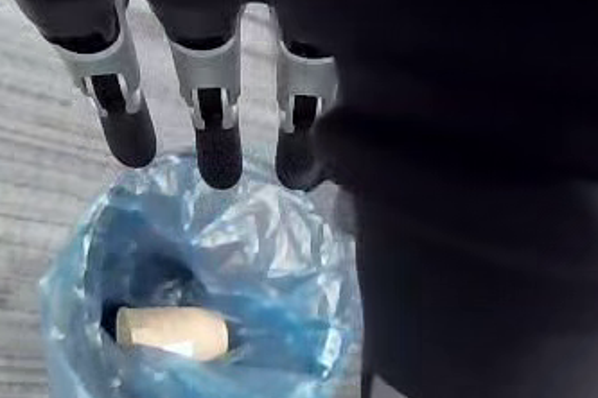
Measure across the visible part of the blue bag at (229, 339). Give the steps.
Real span ≈ 21.7 cm
Edges: (63, 249), (329, 394)
Span in the image = sqrt((329 - 63)^2 + (394 - 249)^2) = 303 px
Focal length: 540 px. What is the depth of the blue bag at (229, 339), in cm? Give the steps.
Depth = focal length * real span / span in the image = 540 * 21.7 / 303 = 38.7 cm
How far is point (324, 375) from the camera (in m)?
0.42
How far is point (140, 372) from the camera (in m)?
0.38
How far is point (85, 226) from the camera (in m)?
0.35
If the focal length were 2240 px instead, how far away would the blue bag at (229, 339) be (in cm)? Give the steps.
Depth = focal length * real span / span in the image = 2240 * 21.7 / 303 = 160.4 cm
